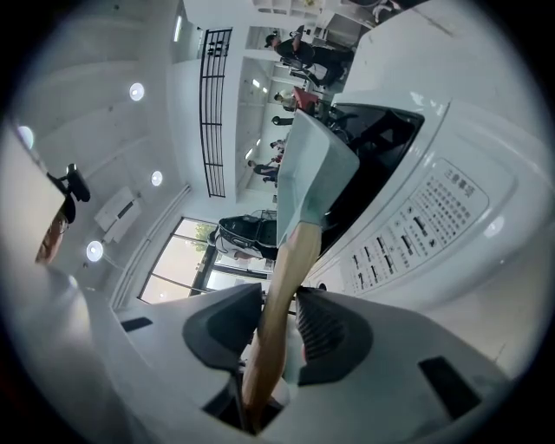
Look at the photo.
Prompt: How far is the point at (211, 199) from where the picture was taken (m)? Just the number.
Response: 5.84

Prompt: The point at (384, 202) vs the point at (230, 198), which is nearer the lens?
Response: point at (384, 202)

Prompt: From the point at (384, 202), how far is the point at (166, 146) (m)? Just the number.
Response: 6.37

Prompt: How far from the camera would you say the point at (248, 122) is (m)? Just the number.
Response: 4.26

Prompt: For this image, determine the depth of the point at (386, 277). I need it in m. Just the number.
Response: 0.09

